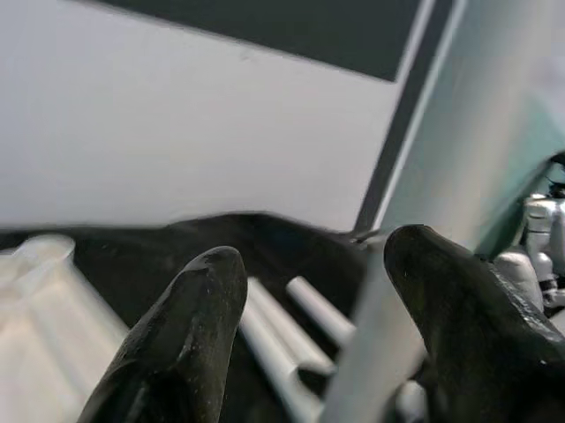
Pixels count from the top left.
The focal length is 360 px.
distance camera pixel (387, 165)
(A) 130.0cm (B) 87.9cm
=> (B) 87.9cm
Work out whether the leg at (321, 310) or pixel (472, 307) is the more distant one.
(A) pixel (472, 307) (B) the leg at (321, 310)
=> (B) the leg at (321, 310)
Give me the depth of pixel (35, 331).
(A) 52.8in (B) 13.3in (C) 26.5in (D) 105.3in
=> (B) 13.3in
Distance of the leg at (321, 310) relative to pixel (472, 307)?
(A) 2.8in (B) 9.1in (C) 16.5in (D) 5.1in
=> (C) 16.5in
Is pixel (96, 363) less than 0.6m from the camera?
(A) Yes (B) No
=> (A) Yes
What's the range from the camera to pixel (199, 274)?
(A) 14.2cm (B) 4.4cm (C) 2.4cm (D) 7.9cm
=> (D) 7.9cm
